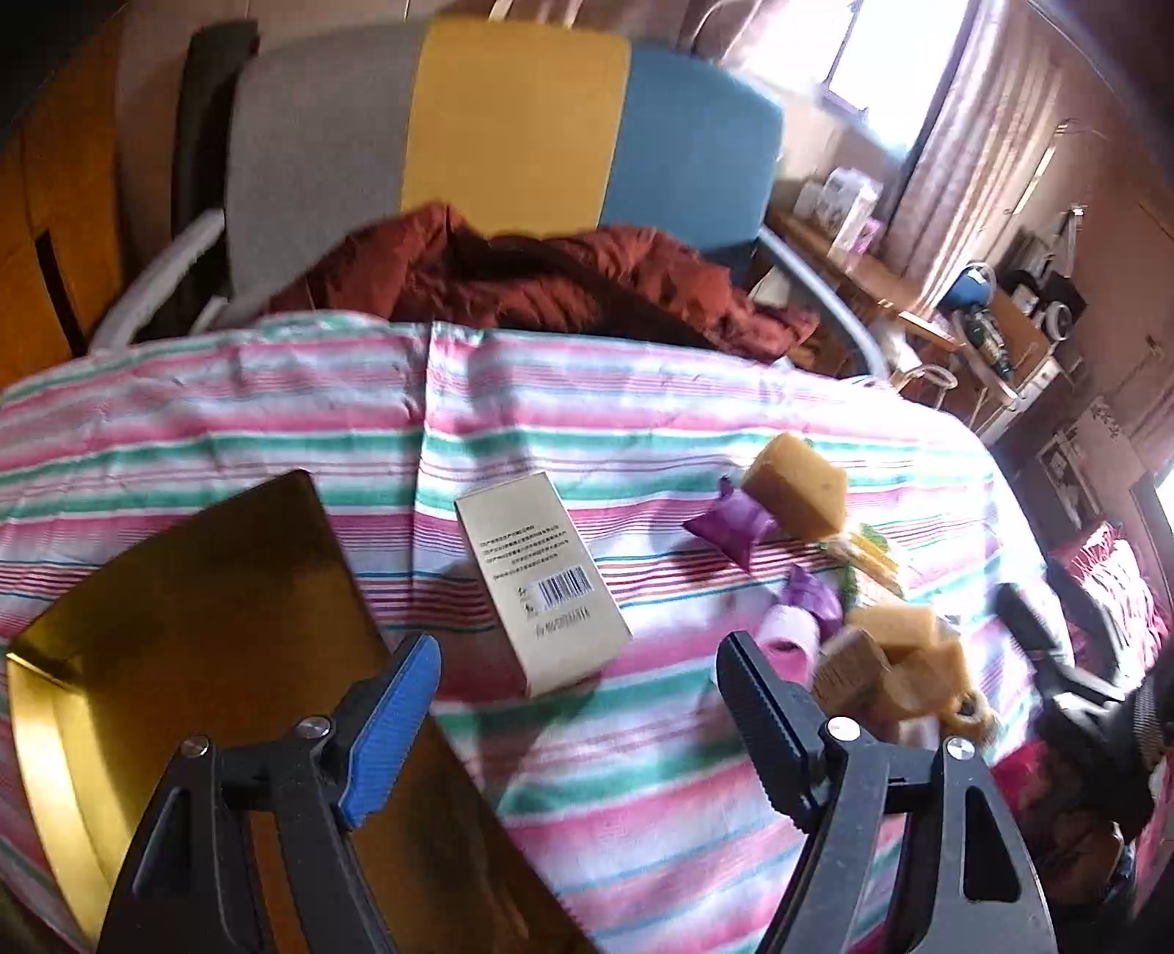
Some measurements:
**How far should the beige barcode box near (543, 580) move left/right, up/down and forward/back, in the camera's frame, to reach where the rust-red jacket near (528, 272) is?**
39mm left; 300mm up; 253mm forward.

**Would the beige barcode box near (543, 580) be narrow enough for fingers opened to 33mm?**
No.

